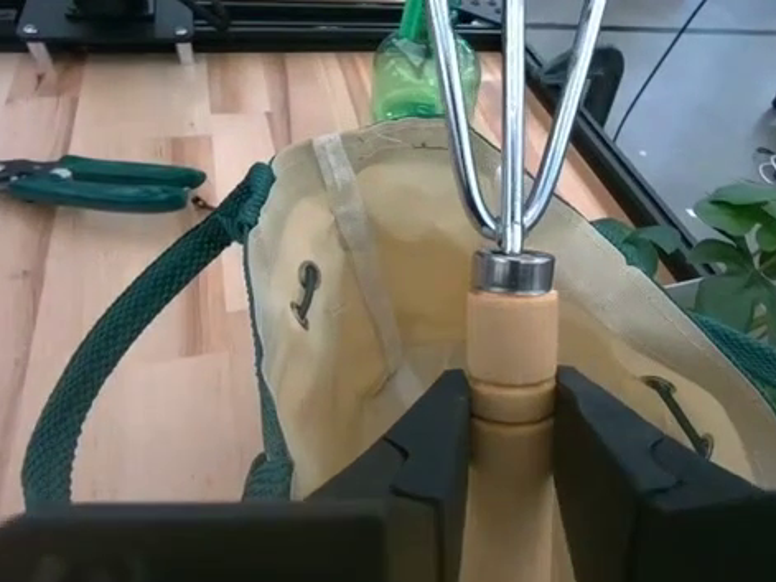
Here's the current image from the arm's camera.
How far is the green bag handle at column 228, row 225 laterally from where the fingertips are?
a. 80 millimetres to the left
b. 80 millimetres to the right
a
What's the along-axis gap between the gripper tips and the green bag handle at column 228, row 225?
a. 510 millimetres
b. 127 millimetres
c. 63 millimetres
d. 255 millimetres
c
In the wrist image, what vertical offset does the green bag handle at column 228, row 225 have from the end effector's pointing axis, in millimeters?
20 millimetres up
